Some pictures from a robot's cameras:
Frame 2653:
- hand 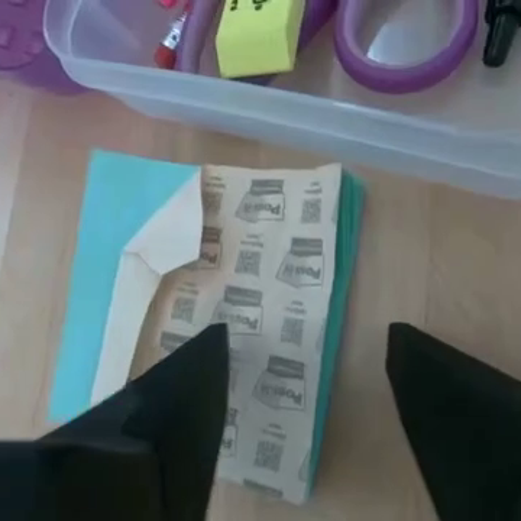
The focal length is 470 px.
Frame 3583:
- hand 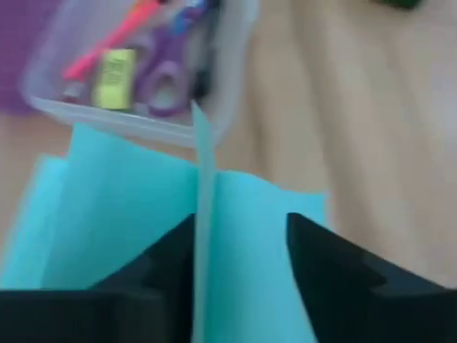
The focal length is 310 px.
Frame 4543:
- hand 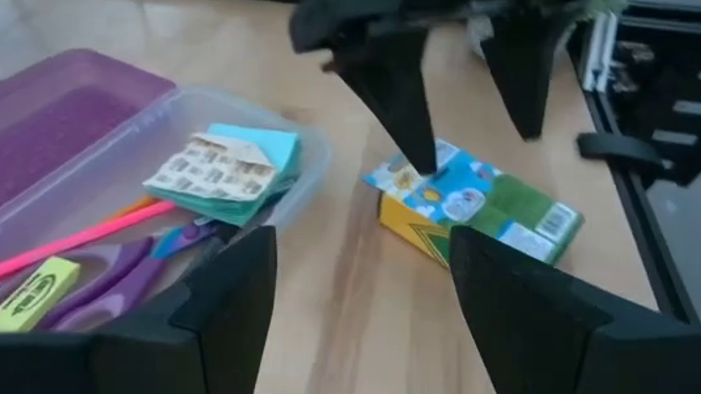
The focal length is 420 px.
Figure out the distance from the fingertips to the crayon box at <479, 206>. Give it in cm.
16.0 centimetres from the fingertips.
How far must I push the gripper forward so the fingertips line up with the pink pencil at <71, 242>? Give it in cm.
I'd say 11.9 centimetres.
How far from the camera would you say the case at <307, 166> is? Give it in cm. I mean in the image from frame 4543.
Approximately 27.5 centimetres.
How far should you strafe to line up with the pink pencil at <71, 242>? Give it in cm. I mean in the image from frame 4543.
15.9 centimetres to the left.
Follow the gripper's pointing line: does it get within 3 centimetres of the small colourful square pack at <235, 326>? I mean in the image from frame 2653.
yep
